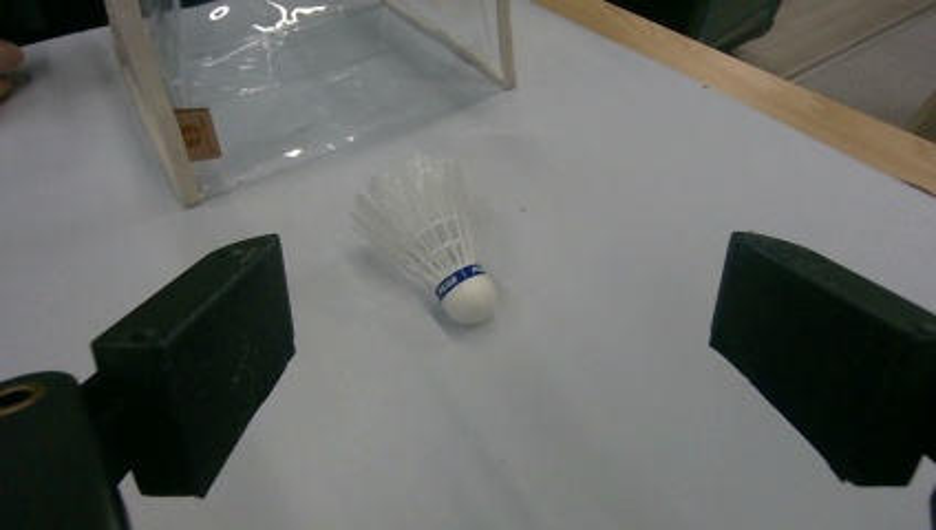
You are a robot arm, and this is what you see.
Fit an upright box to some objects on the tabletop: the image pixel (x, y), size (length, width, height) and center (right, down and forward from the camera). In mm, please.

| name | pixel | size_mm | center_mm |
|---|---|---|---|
| white shuttlecock | [416, 213] | [72, 56, 51] | [-16, -5, 232] |

